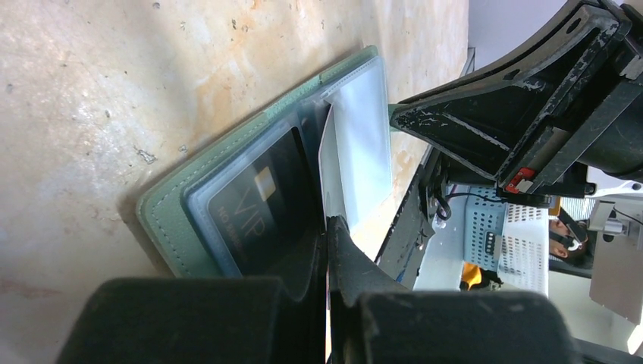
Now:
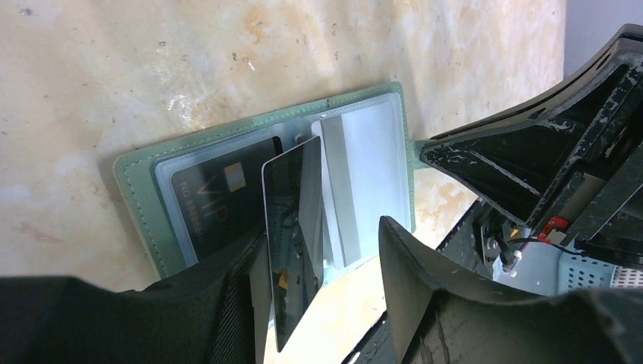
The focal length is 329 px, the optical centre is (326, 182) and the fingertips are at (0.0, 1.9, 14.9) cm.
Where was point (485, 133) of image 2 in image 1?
[460, 95]
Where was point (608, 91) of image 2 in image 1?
[580, 52]
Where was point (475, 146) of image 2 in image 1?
[447, 109]
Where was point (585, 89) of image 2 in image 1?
[561, 50]
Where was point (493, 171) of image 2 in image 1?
[464, 131]
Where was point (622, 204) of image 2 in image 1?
[582, 151]
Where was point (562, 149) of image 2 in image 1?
[526, 108]
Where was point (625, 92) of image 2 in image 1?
[594, 53]
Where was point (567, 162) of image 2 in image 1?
[537, 118]
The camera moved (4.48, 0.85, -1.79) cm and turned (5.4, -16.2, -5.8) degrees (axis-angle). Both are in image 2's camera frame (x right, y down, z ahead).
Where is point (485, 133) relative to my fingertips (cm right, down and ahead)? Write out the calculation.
Same point in image 1: (460, 95)
Lens distortion: small
Corrected for the turn = (460, 95) rotated by (-5.4, 16.2, 5.8) degrees = (590, 136)
Shift in x = 590 - 485 = 105 px
Pixels from centre = 590 - 326 = 264 px
Depth = (focal length × move right - pixels from centre × move ahead) / shift = (329 × 4.48 - 264 × (-1.79)) / 105 = (1473.92 - (-472.56)) / 105 = 1946.48 / 105 = 18.5 cm
Right of the camera = (x - centre x) × depth / focal length = (485 - 326) × 18.5 / 329 = 8.9 cm
Down from the camera = (y - centre y) × depth / focal length = (133 - 182) × 18.5 / 329 = -2.8 cm
From the fingertips = (right, down, depth) - fingertips = (8.9, -2.8, 18.5) - (0.0, 1.9, 14.9) = (8.9, -4.7, 3.6) cm
Would the fingertips close on that exact spot? no
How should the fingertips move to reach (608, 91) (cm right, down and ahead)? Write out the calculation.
Same point in image 1: (580, 52)
Lens distortion: small
Corrected for the turn = (580, 52) rotated by (-5.4, 16.2, 5.8) degrees = (778, 89)
Shift in x = 778 - 608 = 170 px
Pixels from centre = 778 - 326 = 452 px
Depth = (focal length × move right - pixels from centre × move ahead) / shift = (329 × 4.48 - 452 × (-1.79)) / 170 = (1473.92 - (-809.08)) / 170 = 2283 / 170 = 13.4 cm
Right of the camera ≈ 11.7 cm
Down from the camera ≈ -3.8 cm
From the fingertips = (right, down, depth) - fingertips = (11.7, -3.8, 13.4) - (0.0, 1.9, 14.9) = (11.7, -5.7, -1.5) cm
Would the fingertips close on that exact spot? no
